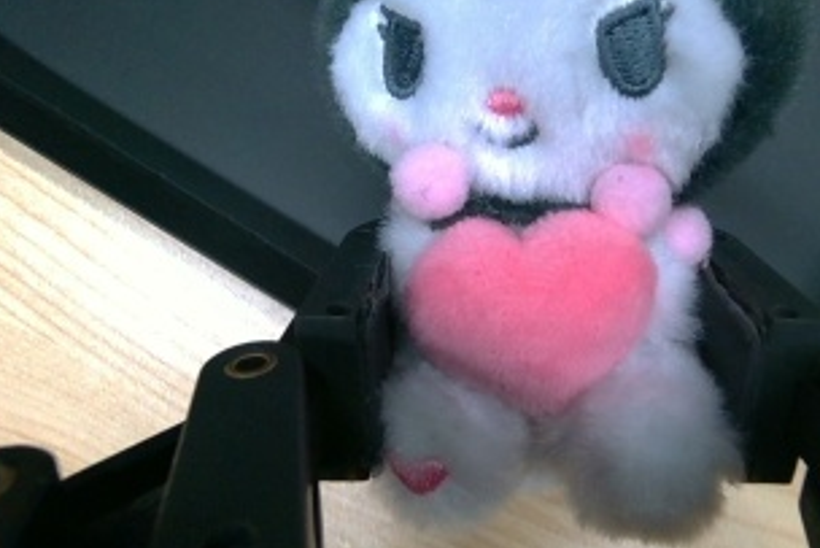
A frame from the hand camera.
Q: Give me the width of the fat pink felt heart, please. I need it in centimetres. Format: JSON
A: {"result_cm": 2.5}
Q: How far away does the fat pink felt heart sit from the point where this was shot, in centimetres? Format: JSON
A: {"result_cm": 6.4}
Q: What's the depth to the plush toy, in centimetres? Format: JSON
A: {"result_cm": 6.1}
